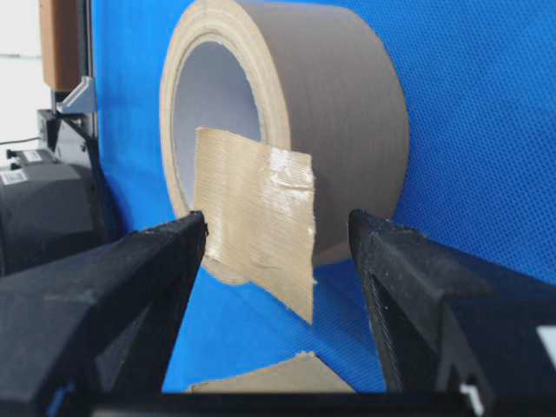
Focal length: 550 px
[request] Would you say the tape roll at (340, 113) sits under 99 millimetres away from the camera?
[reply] No
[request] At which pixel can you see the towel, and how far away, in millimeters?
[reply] I don't see any towel in this image.
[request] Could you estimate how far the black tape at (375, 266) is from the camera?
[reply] I can't spot any black tape.
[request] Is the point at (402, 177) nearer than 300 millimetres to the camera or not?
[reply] Yes
